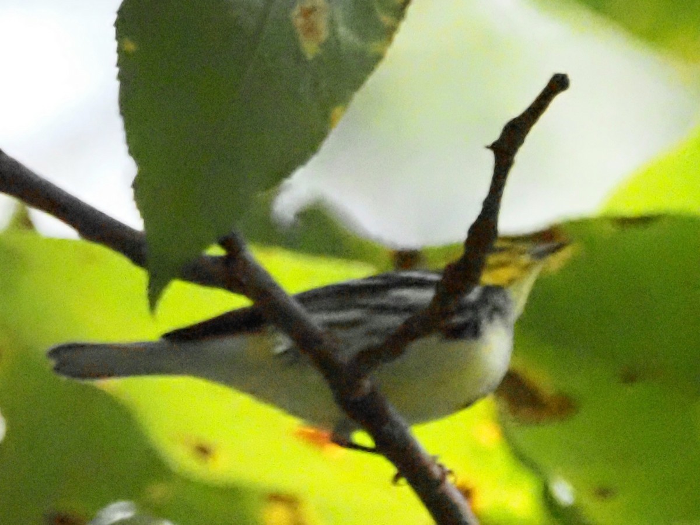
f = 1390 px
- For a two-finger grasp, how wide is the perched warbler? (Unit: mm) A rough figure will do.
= 33
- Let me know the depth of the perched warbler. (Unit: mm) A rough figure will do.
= 307
